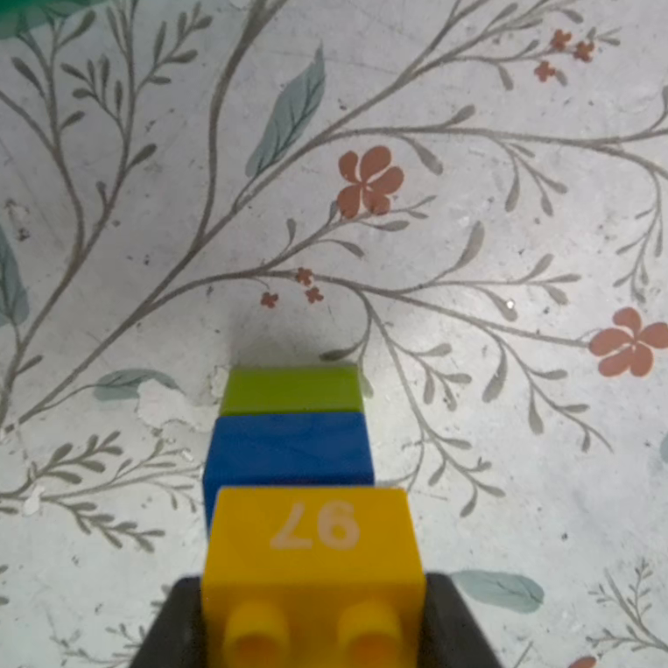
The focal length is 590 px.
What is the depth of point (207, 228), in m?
0.130
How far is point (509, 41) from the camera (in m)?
0.118
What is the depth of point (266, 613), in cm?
7.9
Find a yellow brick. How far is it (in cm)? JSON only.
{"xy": [312, 561], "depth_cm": 8.3}
